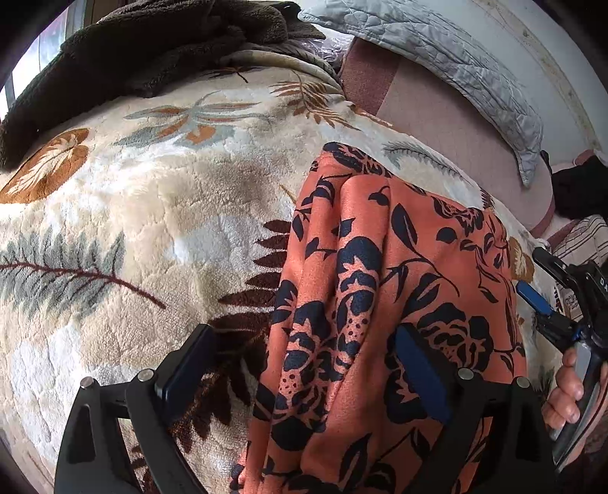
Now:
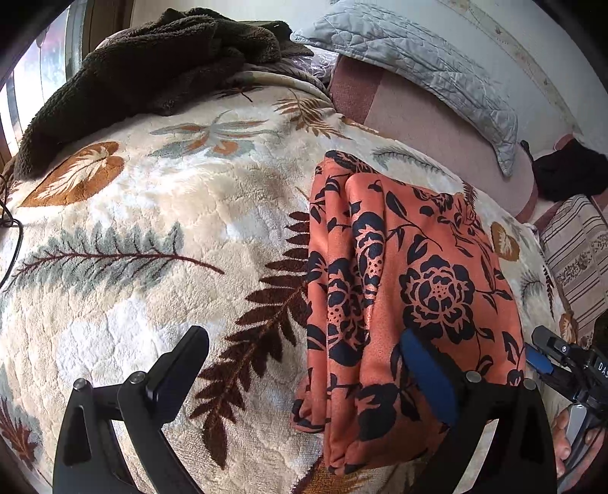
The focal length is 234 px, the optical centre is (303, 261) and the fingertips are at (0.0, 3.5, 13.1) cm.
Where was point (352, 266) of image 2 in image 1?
[330, 311]
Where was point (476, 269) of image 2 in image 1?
[499, 319]
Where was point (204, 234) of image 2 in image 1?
[146, 251]
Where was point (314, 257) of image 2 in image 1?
[285, 288]
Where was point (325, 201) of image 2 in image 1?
[312, 210]
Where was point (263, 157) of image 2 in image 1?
[242, 146]
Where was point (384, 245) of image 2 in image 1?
[376, 294]
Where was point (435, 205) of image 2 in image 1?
[459, 226]
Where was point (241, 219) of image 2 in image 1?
[194, 232]
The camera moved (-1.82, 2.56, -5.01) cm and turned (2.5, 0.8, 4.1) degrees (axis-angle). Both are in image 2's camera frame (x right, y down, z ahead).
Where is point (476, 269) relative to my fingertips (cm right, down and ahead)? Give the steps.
In image 1: (499, 319)
Lens distortion: too large to triangulate
Estimated depth ≈ 16.4 cm
Right of the camera ≈ 15.3 cm
Down from the camera ≈ 0.7 cm
Offset = (right, down, depth) - fingertips = (15.3, 0.7, 16.4) - (0.0, 3.5, 13.1) = (15.3, -2.8, 3.3) cm
Between the fingers? no
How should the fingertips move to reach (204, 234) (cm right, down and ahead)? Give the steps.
In image 1: (146, 251)
Lens distortion: too large to triangulate
Estimated depth ≈ 16.0 cm
Right of the camera ≈ -7.2 cm
Down from the camera ≈ -2.0 cm
Offset = (right, down, depth) - fingertips = (-7.2, -2.0, 16.0) - (0.0, 3.5, 13.1) = (-7.2, -5.5, 2.9) cm
Between the fingers? no
